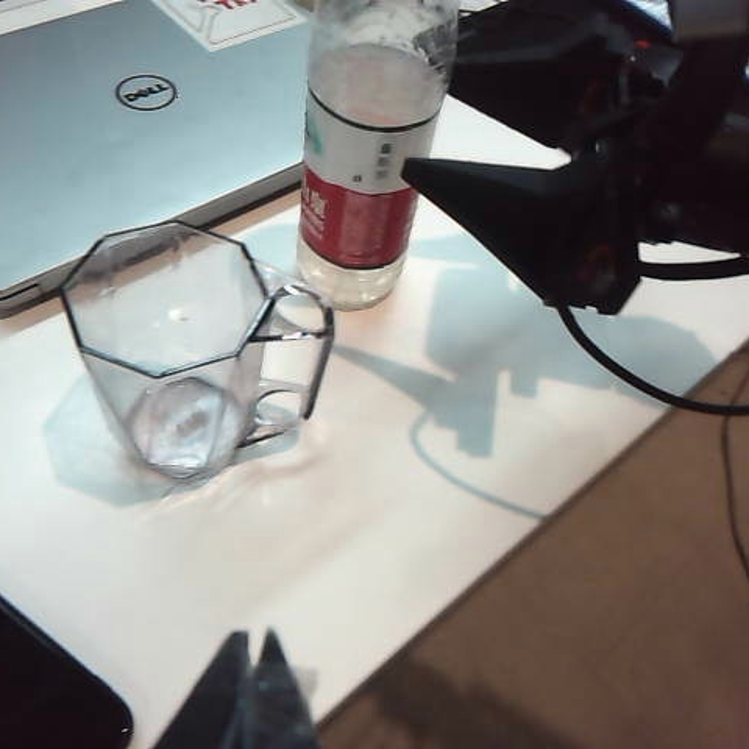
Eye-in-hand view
Euclidean distance to the mug at column 175, row 315 from fingertips: 246 mm.
remaining TCP advance to the laptop at column 44, row 139: 395 mm.
lateral move to align with the laptop at column 44, row 139: Left 168 mm.
